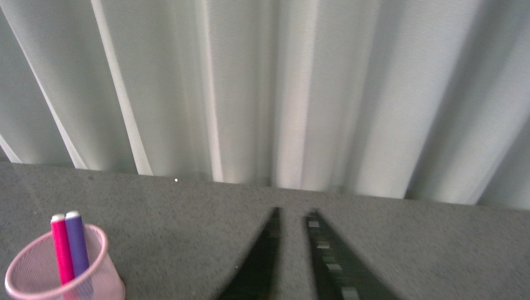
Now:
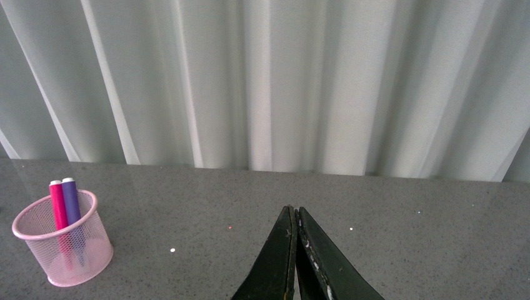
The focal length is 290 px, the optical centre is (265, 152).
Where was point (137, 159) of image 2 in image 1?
[149, 169]
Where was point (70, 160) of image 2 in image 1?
[76, 166]
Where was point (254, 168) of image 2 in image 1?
[280, 185]
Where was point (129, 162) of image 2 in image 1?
[140, 172]
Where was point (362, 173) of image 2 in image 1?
[401, 195]
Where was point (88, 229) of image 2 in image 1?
[97, 279]
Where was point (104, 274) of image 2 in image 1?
out of view
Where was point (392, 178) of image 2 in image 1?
[436, 203]
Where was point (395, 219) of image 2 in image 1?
[448, 260]
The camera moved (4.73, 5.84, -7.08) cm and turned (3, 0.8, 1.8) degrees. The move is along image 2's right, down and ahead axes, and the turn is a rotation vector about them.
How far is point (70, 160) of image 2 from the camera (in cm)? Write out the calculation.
In image 1: (76, 166)
Lens distortion: small
With the camera's turn undone = (76, 166) rotated by (-3, -0.8, -1.8) degrees = (70, 188)
Shift in y = 188 - 160 = 28 px
Pixels from centre = 188 - 152 = 36 px
Depth = (focal length * move down - pixels from centre * move ahead) / shift = (290 * 5.84 - 36 * (-7.08)) / 28 = (1693.6 - (-254.88)) / 28 = 1948.48 / 28 = 69.6 cm
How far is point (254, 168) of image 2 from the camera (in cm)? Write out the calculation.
In image 1: (280, 185)
Lens distortion: small
With the camera's turn undone = (280, 185) rotated by (-3, -0.8, -1.8) degrees = (277, 200)
Shift in y = 200 - 168 = 32 px
Pixels from centre = 200 - 152 = 48 px
Depth = (focal length * move down - pixels from centre * move ahead) / shift = (290 * 5.84 - 48 * (-7.08)) / 32 = (1693.6 - (-339.84)) / 32 = 2033.44 / 32 = 63.5 cm
